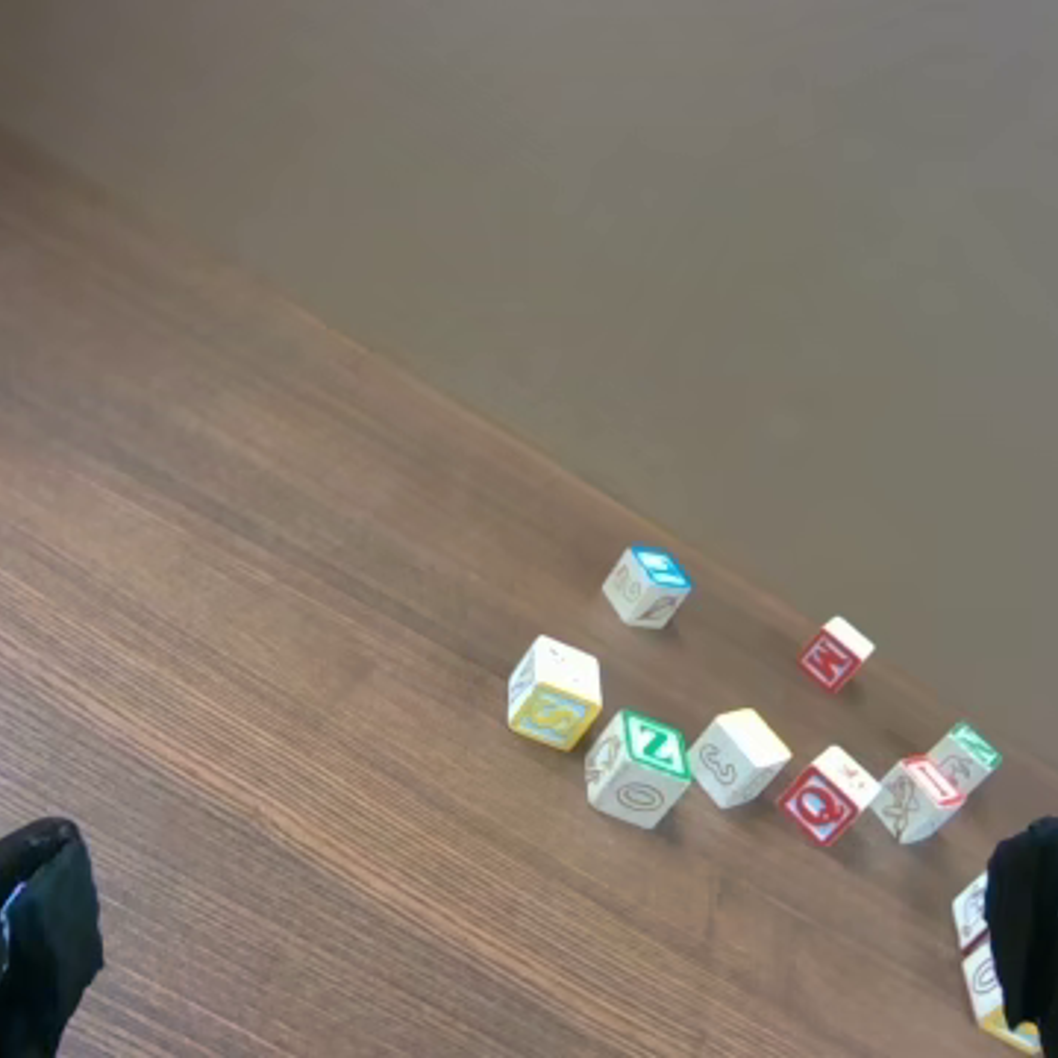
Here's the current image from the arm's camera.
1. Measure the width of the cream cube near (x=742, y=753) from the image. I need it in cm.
4.0 cm
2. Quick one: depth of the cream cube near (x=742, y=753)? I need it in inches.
16.4 in
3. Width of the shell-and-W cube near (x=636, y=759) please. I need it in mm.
41 mm
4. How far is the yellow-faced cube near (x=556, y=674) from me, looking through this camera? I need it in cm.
39.0 cm
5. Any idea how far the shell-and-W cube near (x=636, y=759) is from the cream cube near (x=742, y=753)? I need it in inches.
2.7 in
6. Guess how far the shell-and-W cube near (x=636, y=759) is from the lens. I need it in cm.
36.9 cm
